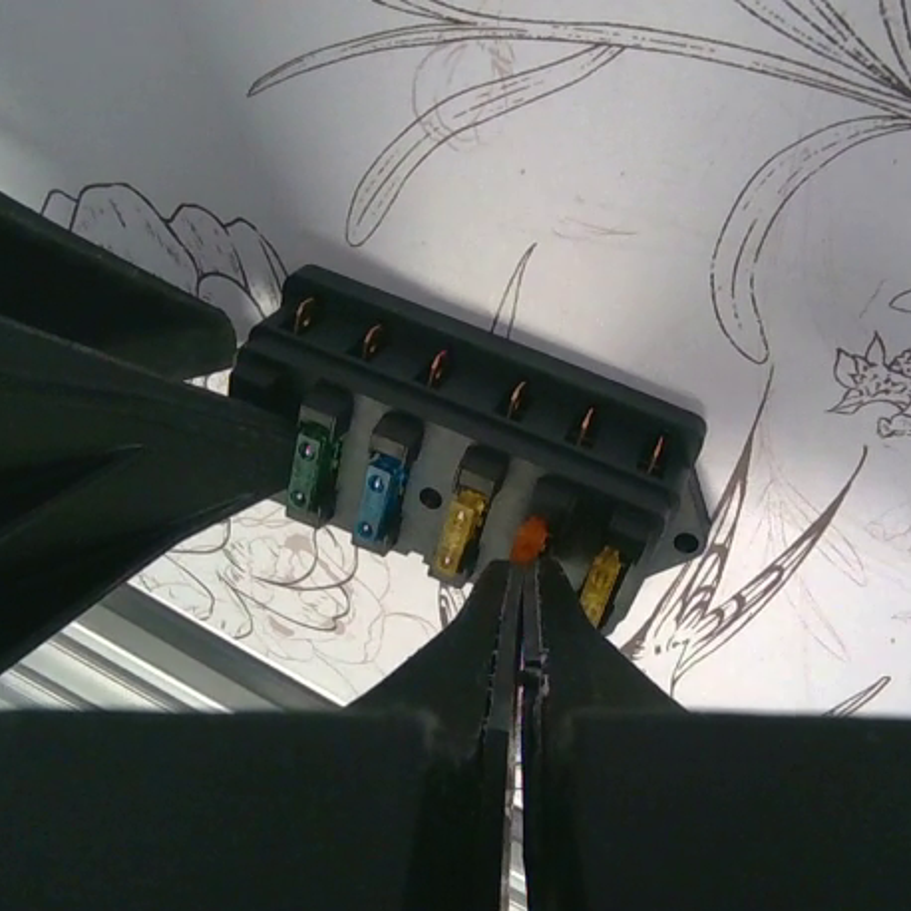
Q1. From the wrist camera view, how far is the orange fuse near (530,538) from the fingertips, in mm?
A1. 10 millimetres

